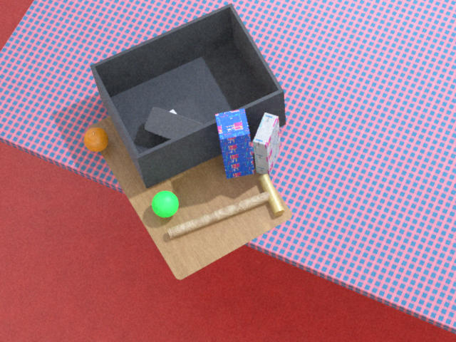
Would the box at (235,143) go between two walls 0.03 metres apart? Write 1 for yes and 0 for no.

0

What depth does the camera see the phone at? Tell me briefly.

3.10 metres.

